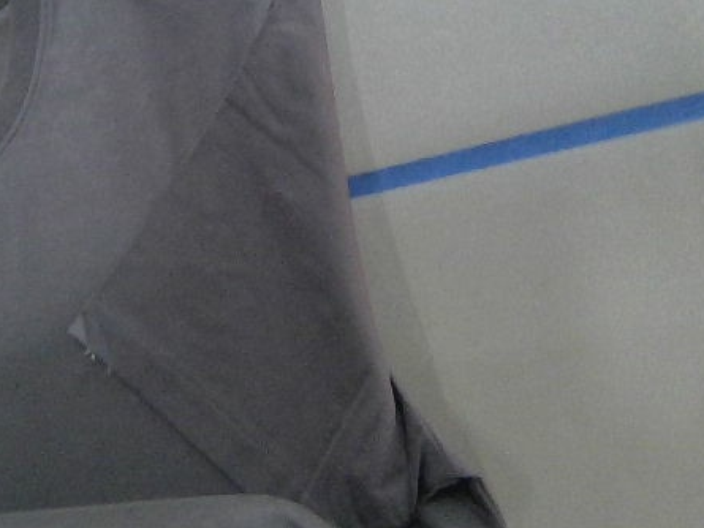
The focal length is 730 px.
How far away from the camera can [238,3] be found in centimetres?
31.8

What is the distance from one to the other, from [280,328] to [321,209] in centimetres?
5.6

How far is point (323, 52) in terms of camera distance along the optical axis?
310mm

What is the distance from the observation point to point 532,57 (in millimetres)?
298

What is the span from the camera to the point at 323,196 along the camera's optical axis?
12.36 inches

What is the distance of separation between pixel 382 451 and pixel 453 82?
0.518ft

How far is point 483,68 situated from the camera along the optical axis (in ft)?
0.991

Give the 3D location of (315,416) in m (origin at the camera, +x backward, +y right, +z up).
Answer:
(-0.324, -0.016, -0.067)

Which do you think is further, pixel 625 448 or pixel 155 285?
pixel 155 285

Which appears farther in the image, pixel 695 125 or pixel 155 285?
pixel 155 285

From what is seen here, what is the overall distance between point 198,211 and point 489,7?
0.153 meters

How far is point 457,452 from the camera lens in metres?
0.315

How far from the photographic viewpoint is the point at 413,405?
31.7cm

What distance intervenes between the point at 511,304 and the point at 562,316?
0.020 meters

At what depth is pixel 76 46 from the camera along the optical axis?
0.339 m

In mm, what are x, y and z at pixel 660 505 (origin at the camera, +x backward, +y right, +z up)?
(-301, 120, -94)

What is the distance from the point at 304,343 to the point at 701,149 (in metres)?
0.177

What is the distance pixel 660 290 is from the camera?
29.5 cm

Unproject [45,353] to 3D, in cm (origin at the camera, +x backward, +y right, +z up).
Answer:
(-35.2, -15.1, -4.4)

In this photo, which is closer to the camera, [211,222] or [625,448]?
[625,448]

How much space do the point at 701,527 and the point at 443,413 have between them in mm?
105
